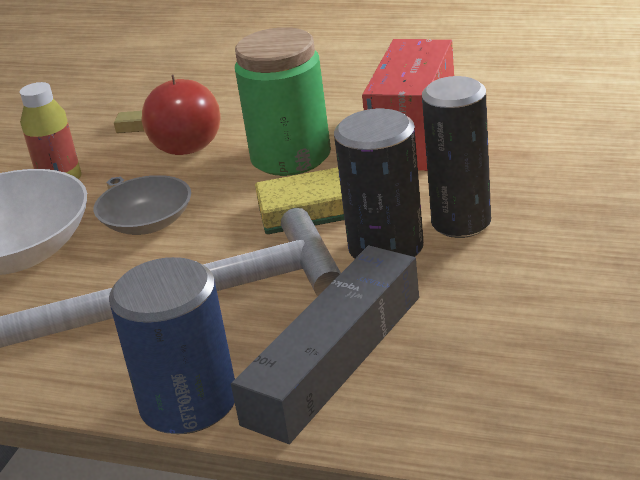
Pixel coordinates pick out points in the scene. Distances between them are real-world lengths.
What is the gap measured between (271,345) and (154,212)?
0.301 m

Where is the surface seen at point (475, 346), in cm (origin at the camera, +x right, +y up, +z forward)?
(11.8, -8.1, 85.4)

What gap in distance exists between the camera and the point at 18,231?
107.2cm

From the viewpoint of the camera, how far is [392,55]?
3.687ft

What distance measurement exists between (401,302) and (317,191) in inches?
7.12

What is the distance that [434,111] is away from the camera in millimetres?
917

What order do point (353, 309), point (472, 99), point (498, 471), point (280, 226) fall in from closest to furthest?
point (498, 471) < point (353, 309) < point (472, 99) < point (280, 226)

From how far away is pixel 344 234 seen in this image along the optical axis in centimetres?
100.8

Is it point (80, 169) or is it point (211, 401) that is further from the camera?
point (80, 169)

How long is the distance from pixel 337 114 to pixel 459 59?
179 mm

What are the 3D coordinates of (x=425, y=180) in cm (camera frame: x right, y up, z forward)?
(10.1, 5.7, 107.1)

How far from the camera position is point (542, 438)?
764mm

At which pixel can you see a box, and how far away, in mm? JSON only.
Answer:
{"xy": [325, 344], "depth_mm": 811}

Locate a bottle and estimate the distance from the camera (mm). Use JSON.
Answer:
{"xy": [47, 131], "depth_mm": 1110}

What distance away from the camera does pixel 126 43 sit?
1.451 metres

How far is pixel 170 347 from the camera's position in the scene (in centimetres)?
76.2

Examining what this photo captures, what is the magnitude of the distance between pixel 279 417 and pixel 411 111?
0.386m

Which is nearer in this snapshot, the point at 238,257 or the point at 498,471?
the point at 498,471

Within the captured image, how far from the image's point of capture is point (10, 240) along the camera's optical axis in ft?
3.478
